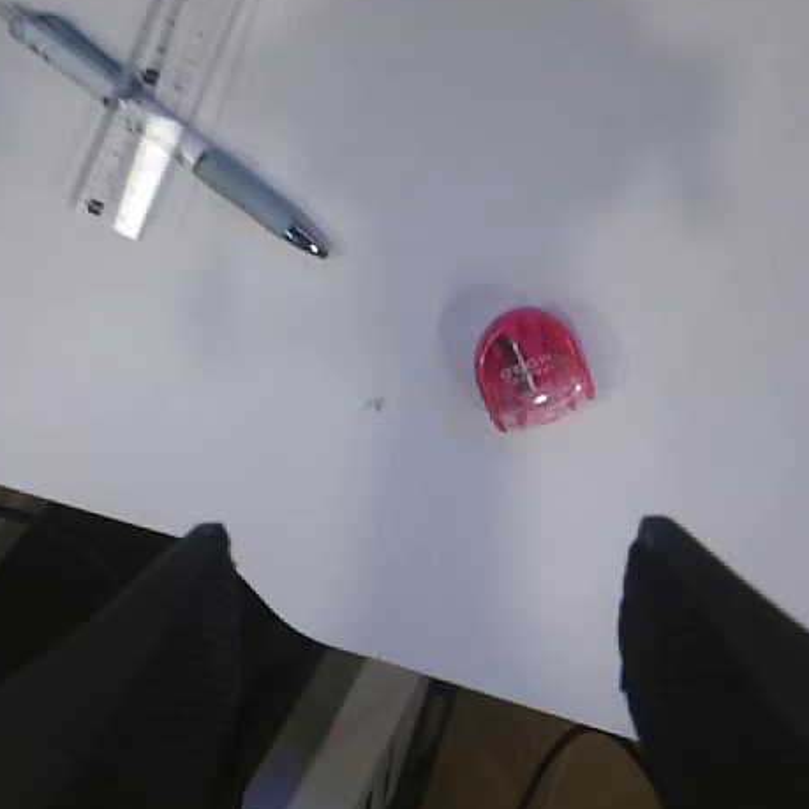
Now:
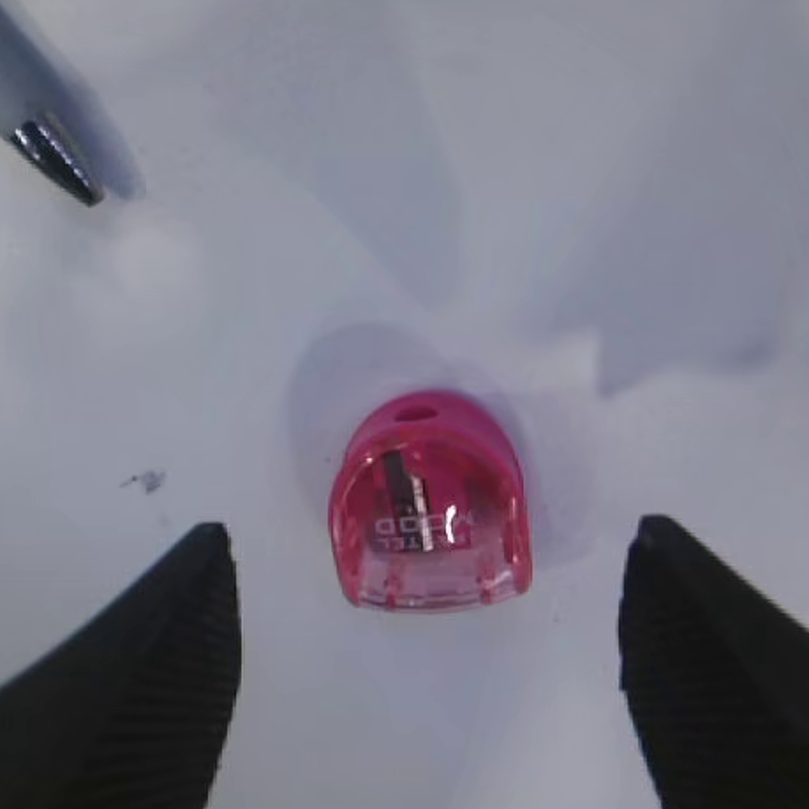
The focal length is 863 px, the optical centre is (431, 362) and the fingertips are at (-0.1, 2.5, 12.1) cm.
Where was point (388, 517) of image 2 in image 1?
[506, 367]
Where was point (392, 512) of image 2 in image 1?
[507, 364]
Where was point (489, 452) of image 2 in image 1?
[548, 317]
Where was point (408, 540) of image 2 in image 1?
[520, 377]
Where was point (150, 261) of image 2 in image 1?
[356, 281]
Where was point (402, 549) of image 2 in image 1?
[518, 383]
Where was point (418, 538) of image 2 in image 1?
[525, 377]
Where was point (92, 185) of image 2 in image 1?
[324, 250]
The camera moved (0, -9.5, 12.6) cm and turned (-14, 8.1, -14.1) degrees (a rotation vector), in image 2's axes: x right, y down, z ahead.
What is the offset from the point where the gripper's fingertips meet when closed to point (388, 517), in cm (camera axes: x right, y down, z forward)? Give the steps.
In image 1: (506, 367)
Lens distortion: small
Without the rotation = (506, 367) rotated by (14, -8.1, 14.1) degrees = (408, 158)
Disparity in y = 158 - 517 = -359 px
Pixels from centre = 158 - 362 = -204 px
Depth = (focal length * move down - pixels from centre * move ahead) / disparity = (863 * (-9.5) - (-204) * 12.6) / (-359) = (-8198.5 - (-2570.4)) / (-359) = -5628.1 / (-359) = 15.7 cm
Right of the camera = (x - centre x) * depth / focal length = (388 - 431) * 15.7 / 863 = -0.8 cm
Down from the camera = (y - centre y) * depth / focal length = (517 - 362) * 15.7 / 863 = 2.8 cm
Offset = (right, down, depth) - fingertips = (-0.8, 2.8, 15.7) - (-0.1, 2.5, 12.1) = (-0.7, 0.3, 3.6) cm
If I closed now, would that point be between the fingertips? no
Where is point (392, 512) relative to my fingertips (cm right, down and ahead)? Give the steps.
In image 1: (507, 364)
Lens distortion: small
Without the rotation = (507, 364) rotated by (14, -8.1, 14.1) degrees = (409, 155)
Disparity in y = 155 - 512 = -357 px
Pixels from centre = 155 - 362 = -207 px
Depth = (focal length * move down - pixels from centre * move ahead) / disparity = (863 * (-9.5) - (-207) * 12.6) / (-357) = (-8198.5 - (-2608.2)) / (-357) = -5590.3 / (-357) = 15.7 cm
Right of the camera = (x - centre x) * depth / focal length = (392 - 431) * 15.7 / 863 = -0.7 cm
Down from the camera = (y - centre y) * depth / focal length = (512 - 362) * 15.7 / 863 = 2.7 cm
Offset = (right, down, depth) - fingertips = (-0.7, 2.7, 15.7) - (-0.1, 2.5, 12.1) = (-0.6, 0.2, 3.6) cm
If I closed now, would that point be between the fingertips? no
